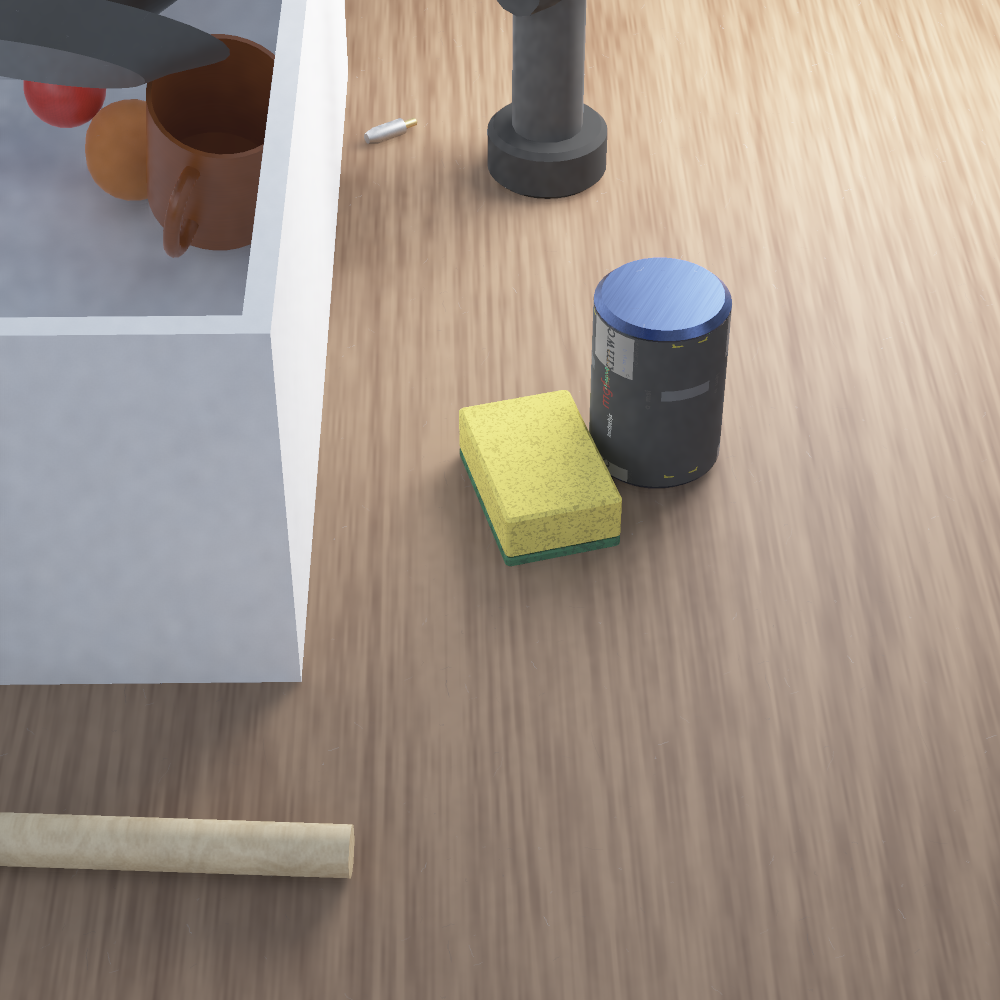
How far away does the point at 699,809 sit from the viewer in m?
1.029

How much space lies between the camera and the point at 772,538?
3.846 ft

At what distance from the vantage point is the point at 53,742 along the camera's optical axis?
1.062 metres

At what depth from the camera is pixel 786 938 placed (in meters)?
0.973

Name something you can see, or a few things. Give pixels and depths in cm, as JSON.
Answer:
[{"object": "mug", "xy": [215, 125], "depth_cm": 137.7}, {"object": "can", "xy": [659, 371], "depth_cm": 114.3}]

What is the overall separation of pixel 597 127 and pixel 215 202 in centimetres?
27.1

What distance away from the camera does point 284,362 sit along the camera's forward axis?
39.92 inches

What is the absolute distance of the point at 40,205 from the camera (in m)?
1.408

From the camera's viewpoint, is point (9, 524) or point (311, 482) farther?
point (311, 482)

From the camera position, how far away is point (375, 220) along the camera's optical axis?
140.1cm

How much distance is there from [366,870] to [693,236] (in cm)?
54.7

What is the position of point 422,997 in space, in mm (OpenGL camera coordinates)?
(-34, -218, -949)

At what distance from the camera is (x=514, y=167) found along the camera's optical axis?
1.406 m

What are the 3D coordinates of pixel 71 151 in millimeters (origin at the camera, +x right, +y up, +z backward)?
(-289, 235, -1457)

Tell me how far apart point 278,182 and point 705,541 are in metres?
0.310

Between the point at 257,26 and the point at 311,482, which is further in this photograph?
the point at 257,26

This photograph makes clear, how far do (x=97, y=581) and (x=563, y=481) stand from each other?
25.9cm

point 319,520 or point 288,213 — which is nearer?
point 288,213
